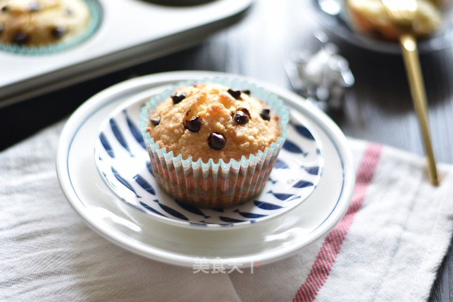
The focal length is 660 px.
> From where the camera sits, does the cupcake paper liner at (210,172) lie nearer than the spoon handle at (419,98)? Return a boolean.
True
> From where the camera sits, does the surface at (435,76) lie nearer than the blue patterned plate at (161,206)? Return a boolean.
False
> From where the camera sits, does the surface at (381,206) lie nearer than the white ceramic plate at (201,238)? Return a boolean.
False
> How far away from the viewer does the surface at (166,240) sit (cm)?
I'd say 31.0 cm.
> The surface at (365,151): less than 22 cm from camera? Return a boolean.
False
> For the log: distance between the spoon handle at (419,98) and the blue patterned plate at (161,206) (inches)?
Estimated: 7.7 in.
